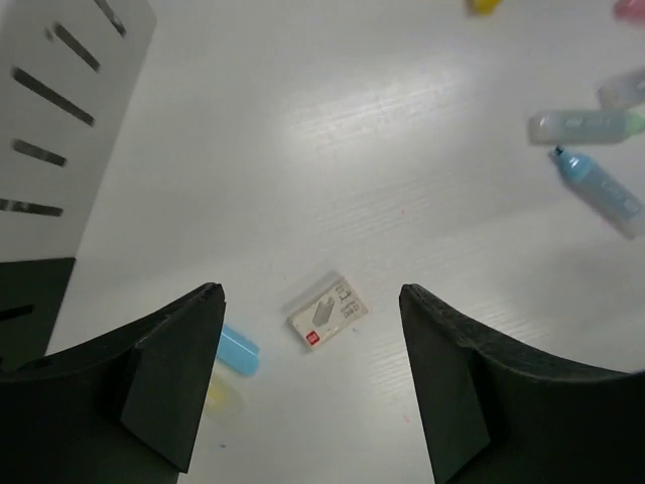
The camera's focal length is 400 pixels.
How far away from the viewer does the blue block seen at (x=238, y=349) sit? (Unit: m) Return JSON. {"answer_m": 0.284}
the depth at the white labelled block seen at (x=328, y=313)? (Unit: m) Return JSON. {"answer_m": 0.289}
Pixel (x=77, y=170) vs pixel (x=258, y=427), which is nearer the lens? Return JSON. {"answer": "pixel (x=77, y=170)"}
